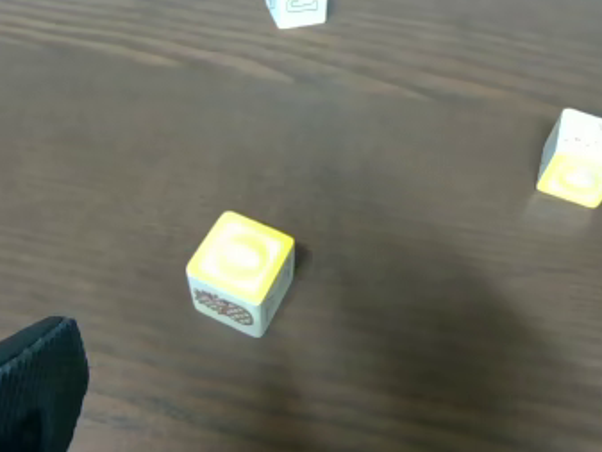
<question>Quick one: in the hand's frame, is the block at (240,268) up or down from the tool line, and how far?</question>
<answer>down by 5.7 cm</answer>
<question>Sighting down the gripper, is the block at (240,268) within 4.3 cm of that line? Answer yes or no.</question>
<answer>no</answer>
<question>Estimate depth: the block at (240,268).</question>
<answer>20.5 cm</answer>
